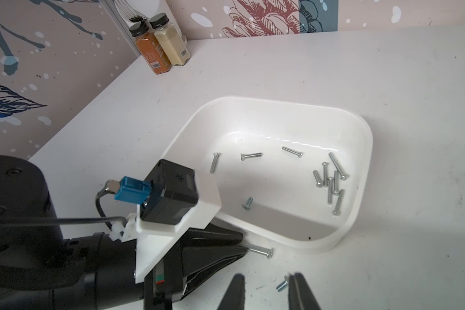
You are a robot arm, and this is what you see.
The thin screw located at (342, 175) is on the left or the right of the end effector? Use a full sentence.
With the gripper as reference, the thin screw located at (342, 175) sits to the right.
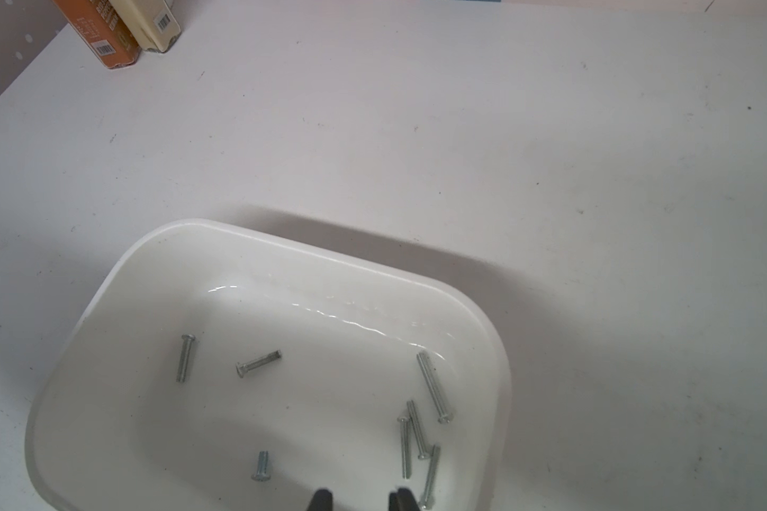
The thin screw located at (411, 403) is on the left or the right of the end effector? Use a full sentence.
With the gripper as reference, the thin screw located at (411, 403) sits to the right.
